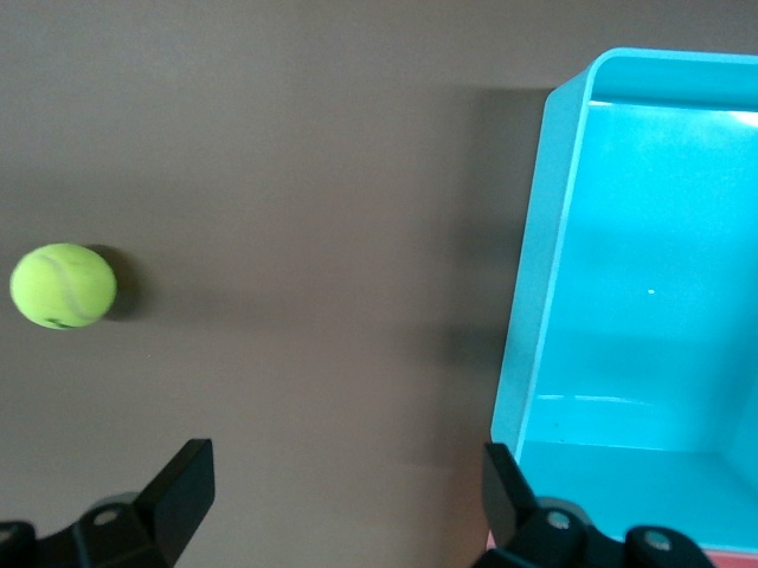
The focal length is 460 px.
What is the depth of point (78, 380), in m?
0.41
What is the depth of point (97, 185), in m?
0.36
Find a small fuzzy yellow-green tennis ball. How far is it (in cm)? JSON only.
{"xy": [63, 285], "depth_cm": 32.9}
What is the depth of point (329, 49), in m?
0.33
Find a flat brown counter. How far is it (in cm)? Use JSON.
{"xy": [295, 178], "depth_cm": 35.6}
